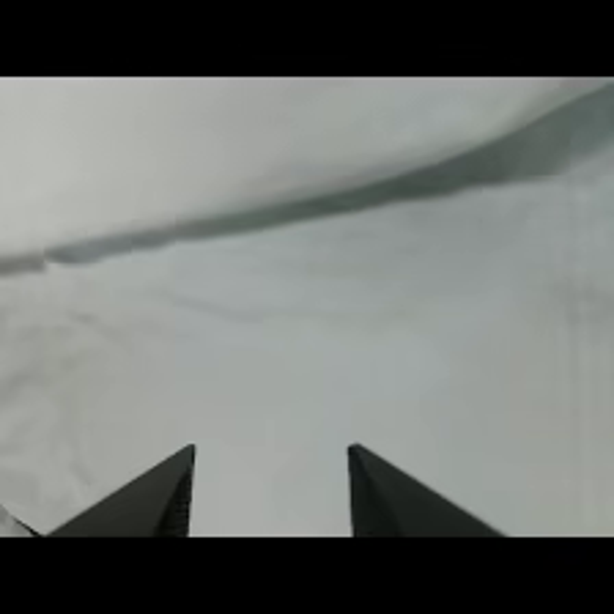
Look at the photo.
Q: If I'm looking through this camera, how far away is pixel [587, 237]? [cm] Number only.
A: 21.9
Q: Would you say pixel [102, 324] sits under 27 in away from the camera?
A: yes
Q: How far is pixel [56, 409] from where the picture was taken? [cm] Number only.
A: 43.5
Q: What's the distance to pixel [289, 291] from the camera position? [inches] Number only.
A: 11.9
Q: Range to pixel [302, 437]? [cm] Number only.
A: 30.8
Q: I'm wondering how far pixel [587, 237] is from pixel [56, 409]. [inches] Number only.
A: 13.6
